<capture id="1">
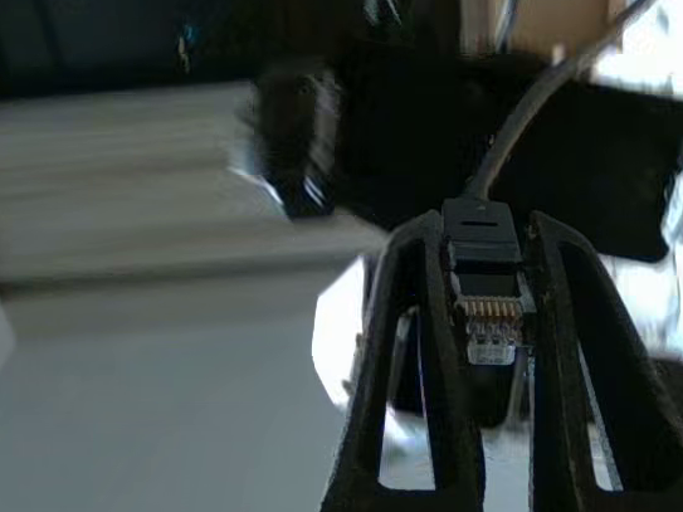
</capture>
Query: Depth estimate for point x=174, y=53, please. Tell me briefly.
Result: Roughly 8.6 ft from the viewpoint.
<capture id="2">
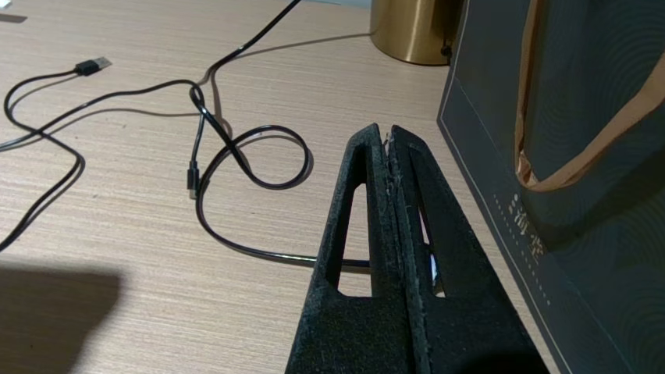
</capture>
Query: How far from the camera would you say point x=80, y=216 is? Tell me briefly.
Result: Around 1.2 ft.
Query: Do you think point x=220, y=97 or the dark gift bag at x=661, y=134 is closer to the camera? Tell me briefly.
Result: The dark gift bag at x=661, y=134, it seems.
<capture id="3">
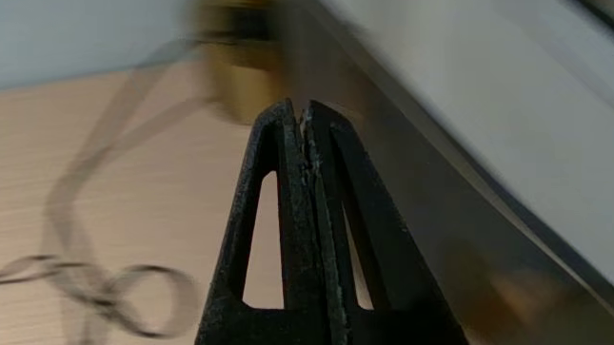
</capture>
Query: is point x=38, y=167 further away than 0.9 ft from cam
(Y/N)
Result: Y
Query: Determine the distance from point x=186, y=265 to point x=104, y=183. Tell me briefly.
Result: Estimated: 0.4 ft.
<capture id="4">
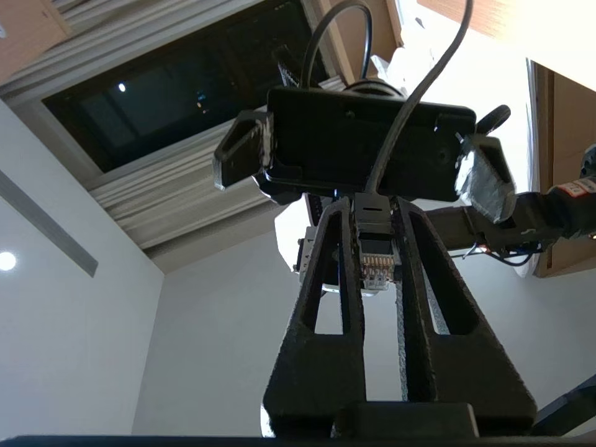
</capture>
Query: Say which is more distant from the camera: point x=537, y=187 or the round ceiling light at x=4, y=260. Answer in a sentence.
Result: I think the round ceiling light at x=4, y=260.
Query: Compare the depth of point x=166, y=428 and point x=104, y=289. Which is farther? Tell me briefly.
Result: Looks like point x=104, y=289.
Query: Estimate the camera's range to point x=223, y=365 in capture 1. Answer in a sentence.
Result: Its depth is about 8.7 ft.
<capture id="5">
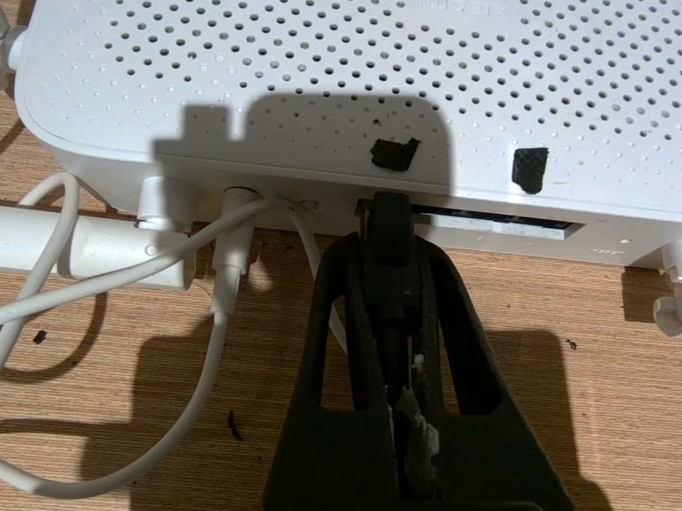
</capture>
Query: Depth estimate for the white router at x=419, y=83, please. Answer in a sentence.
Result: It's 0.4 ft away.
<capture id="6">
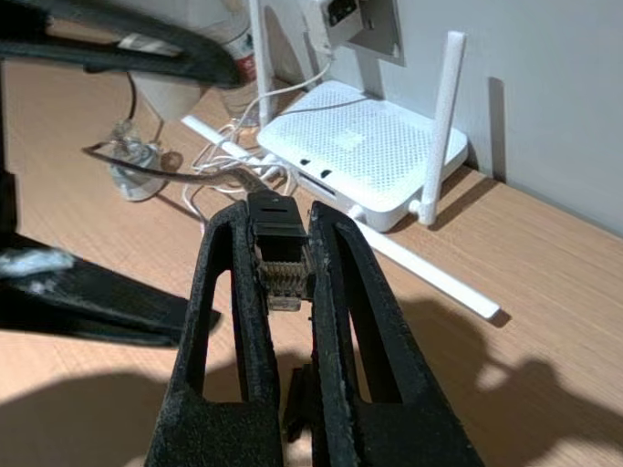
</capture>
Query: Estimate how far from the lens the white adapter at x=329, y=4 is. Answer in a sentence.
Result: The depth is 1.8 ft.
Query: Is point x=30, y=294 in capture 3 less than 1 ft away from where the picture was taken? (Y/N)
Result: N
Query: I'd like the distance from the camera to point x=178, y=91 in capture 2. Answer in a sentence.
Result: The depth is 1.5 ft.
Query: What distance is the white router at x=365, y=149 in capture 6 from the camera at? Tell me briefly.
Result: Somewhere near 1.9 ft.
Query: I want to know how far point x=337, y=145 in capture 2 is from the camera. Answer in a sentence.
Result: Its depth is about 1.4 ft.
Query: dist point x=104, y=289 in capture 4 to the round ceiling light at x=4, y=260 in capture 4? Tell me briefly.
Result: Around 1.9 ft, point to point.
